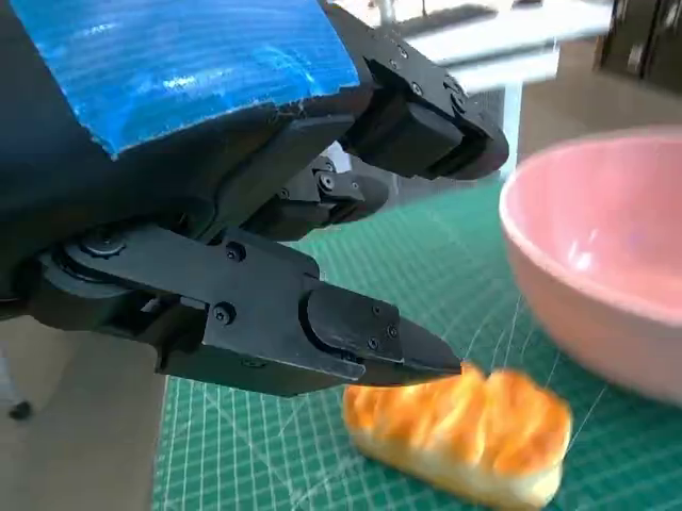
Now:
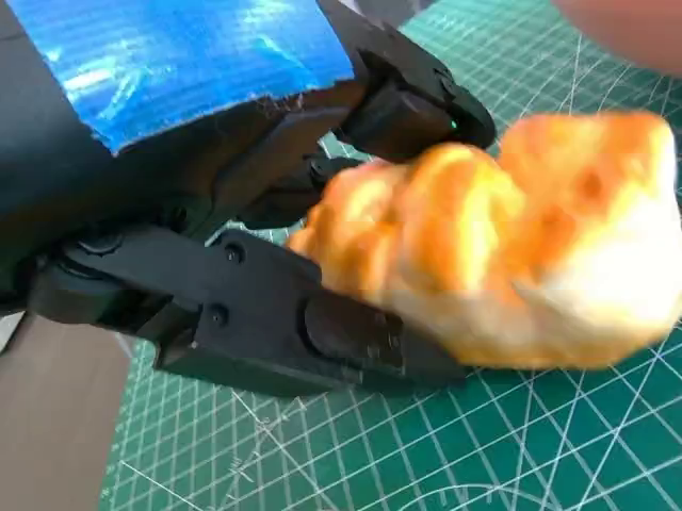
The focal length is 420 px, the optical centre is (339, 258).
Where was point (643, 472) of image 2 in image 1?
out of view
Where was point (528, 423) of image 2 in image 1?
out of view
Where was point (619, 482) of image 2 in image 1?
out of view
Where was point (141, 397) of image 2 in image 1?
[181, 453]
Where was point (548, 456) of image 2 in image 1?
out of view
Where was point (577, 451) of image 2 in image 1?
out of view
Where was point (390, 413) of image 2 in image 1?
[393, 506]
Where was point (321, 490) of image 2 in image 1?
out of view
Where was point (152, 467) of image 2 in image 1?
out of view
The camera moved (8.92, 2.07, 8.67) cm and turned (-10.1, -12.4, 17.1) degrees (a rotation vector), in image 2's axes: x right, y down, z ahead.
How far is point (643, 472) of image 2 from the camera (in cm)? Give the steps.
In image 1: out of view, so can't triangulate
Depth by eye ≈ 9.1 cm
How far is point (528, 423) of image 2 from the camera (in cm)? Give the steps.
In image 1: out of view, so can't triangulate
Depth by eye ≈ 10.9 cm
